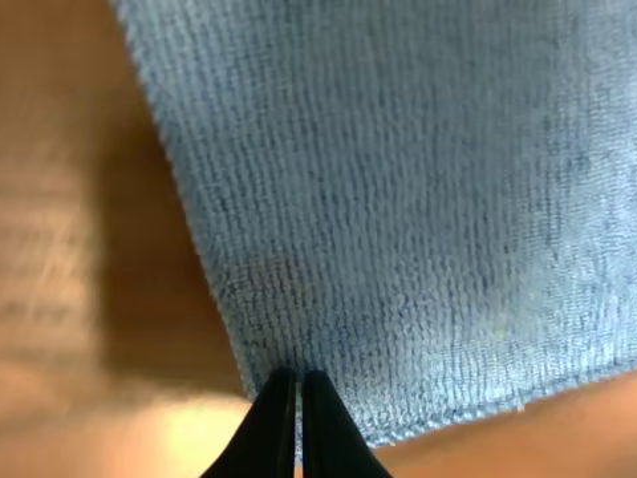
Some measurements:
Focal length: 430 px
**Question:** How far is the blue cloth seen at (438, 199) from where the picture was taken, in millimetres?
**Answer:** Its depth is about 84 mm.

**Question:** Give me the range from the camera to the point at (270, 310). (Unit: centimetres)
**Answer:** The depth is 8.4 cm.

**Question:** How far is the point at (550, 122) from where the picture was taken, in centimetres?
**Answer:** Roughly 8.4 cm.

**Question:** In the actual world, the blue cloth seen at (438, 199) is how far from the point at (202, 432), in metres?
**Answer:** The distance is about 0.071 m.

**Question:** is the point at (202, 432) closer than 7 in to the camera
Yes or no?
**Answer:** yes

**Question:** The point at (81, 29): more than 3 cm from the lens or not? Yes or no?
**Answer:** yes

